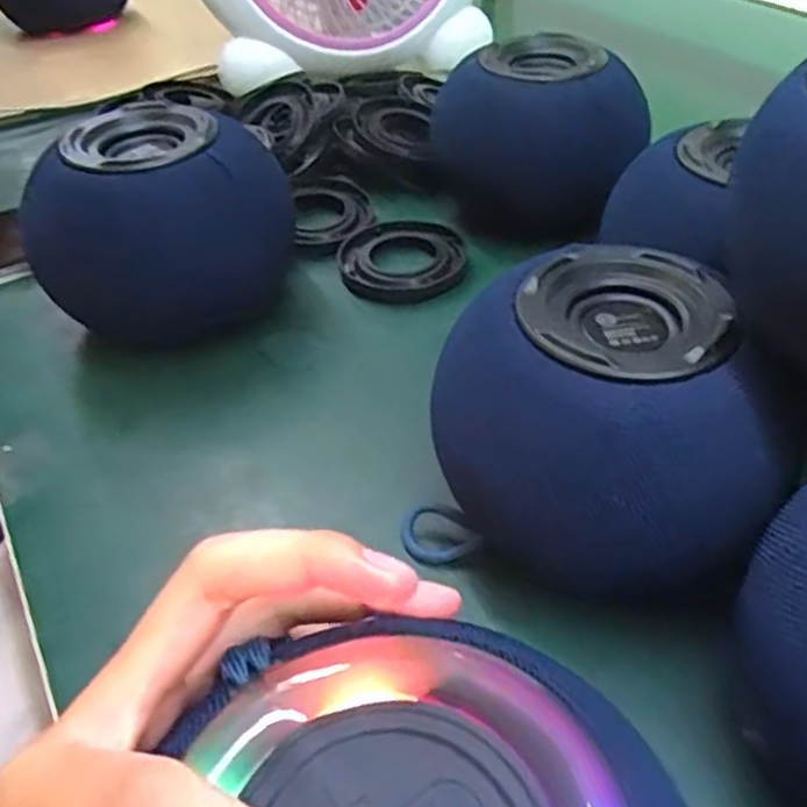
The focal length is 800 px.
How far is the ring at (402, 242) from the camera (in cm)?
47.4
